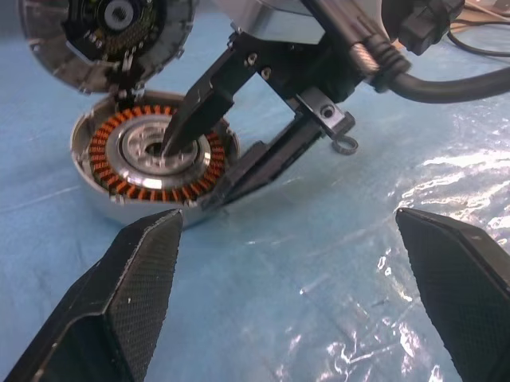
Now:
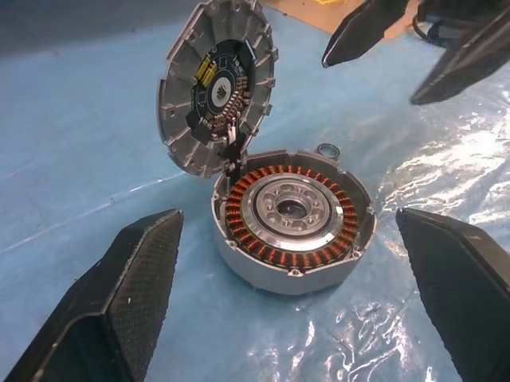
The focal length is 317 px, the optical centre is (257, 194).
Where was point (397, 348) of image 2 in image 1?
[401, 344]
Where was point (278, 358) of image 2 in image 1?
[274, 338]
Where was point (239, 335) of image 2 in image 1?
[236, 312]
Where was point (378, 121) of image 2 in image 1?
[401, 119]
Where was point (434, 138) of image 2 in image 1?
[460, 139]
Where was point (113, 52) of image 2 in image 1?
hidden
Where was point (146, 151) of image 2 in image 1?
hidden
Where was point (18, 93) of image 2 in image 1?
hidden
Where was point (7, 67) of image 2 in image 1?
hidden
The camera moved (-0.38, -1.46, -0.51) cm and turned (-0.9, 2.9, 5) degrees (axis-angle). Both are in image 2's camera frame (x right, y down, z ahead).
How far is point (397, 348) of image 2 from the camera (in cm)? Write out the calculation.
In image 1: (401, 344)
Lens distortion: small
Corrected for the turn = (401, 344) rotated by (0.9, -2.9, -5) degrees = (393, 323)
Shift in y = 323 - 348 = -25 px
Pixels from centre = 323 - 194 = 129 px
Depth = (focal length * move down - pixels from centre * move ahead) / shift = (317 * (-1.46) - 129 * (-0.51)) / (-25) = (-462.82 - (-65.79)) / (-25) = -397.03 / (-25) = 15.9 cm
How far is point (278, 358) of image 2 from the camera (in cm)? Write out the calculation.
In image 1: (274, 338)
Lens distortion: small
Corrected for the turn = (274, 338) rotated by (0.9, -2.9, -5) degrees = (270, 330)
Shift in y = 330 - 358 = -28 px
Pixels from centre = 330 - 194 = 136 px
Depth = (focal length * move down - pixels from centre * move ahead) / shift = (317 * (-1.46) - 136 * (-0.51)) / (-28) = (-462.82 - (-69.36)) / (-28) = -393.46 / (-28) = 14.1 cm
